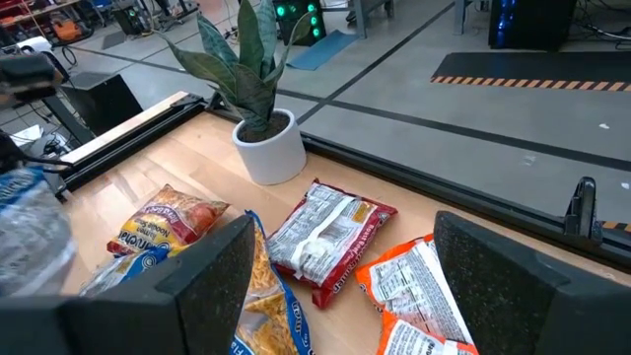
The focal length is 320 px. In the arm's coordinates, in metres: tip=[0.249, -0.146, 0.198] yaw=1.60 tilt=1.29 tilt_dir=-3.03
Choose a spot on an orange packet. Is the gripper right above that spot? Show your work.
Orange packet: pixel (414, 287)
Going straight down, the gripper lands: below the image
Offset right in the image ≈ 0.032 m
Offset up in the image ≈ 0.076 m
Image right, in the arm's axes = (cos(yaw), sin(yaw)) = (cos(1.60), sin(1.60)) = (-0.029, 1.000)
Image up, in the arm's axes = (-sin(yaw), cos(yaw)) = (-1.000, -0.029)
Move = offset right × image right + offset up × image up = 0.032 × (-0.029, 1.000) + 0.076 × (-1.000, -0.029) = (-0.077, 0.030) m
Goal = tip + move = (0.249, -0.146) + (-0.077, 0.030) = (0.172, -0.116) m
Length of the move = √((-0.077)² + 0.030²) = 0.083 m
Lined up (within 0.02 m)? 0.083 ≥ 0.02, so no
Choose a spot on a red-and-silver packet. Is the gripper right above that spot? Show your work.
Red-and-silver packet: pixel (325, 237)
Going straight down, the gripper lands: below the image
Offset right in the image ≈ -0.043 m
Offset up in the image ≈ 0.153 m
Image right, in the arm's axes = (cos(yaw), sin(yaw)) = (cos(1.60), sin(1.60)) = (-0.029, 1.000)
Image up, in the arm's axes = (-sin(yaw), cos(yaw)) = (-1.000, -0.029)
Move = offset right × image right + offset up × image up = -0.043 × (-0.029, 1.000) + 0.153 × (-1.000, -0.029) = (-0.152, -0.047) m
Goal = tip + move = (0.249, -0.146) + (-0.152, -0.047) = (0.097, -0.193) m
Length of the move = √((-0.152)² + (-0.047)²) = 0.159 m
Lined up (within 0.02 m)? 0.159 ≥ 0.02, so no
